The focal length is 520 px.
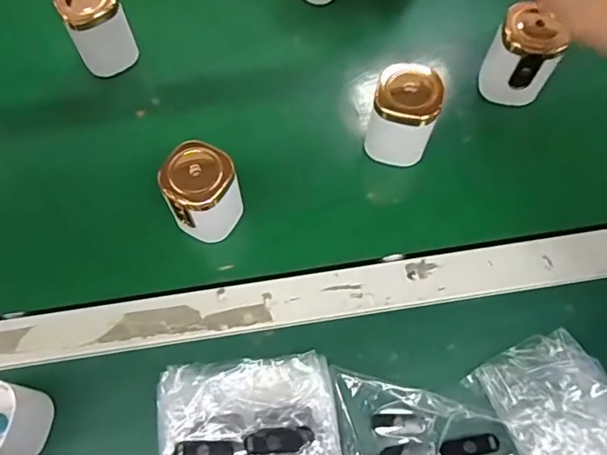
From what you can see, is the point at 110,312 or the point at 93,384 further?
the point at 93,384

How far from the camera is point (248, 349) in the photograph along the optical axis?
1.336 ft

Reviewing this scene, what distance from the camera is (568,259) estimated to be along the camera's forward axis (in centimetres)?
44.6

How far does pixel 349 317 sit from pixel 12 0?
18.78 inches

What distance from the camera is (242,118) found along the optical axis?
668mm

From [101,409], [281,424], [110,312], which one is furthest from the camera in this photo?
[101,409]

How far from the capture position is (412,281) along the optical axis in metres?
0.437

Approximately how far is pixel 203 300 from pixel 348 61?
376 millimetres

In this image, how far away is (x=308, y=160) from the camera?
692mm

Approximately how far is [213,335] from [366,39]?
1.363 ft

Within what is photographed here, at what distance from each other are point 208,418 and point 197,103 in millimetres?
417

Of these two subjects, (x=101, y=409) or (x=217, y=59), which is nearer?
(x=101, y=409)

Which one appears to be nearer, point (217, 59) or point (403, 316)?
point (403, 316)

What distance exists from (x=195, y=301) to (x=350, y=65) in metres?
0.378

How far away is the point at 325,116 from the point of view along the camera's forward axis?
26.80 inches

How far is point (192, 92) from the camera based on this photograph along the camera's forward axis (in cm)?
64.3

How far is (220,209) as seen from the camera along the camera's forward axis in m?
0.454

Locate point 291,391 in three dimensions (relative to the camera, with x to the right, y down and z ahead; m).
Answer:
(-0.010, 0.121, 0.376)

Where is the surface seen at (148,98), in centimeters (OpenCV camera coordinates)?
(-18.7, -15.3, 61.9)

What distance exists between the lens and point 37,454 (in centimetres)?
37.4

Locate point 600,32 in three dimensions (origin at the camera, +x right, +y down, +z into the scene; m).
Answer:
(0.182, -0.120, 0.341)

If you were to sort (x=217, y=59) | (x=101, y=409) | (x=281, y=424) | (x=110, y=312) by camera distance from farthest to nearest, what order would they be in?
1. (x=217, y=59)
2. (x=101, y=409)
3. (x=110, y=312)
4. (x=281, y=424)

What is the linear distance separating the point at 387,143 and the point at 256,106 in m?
0.240
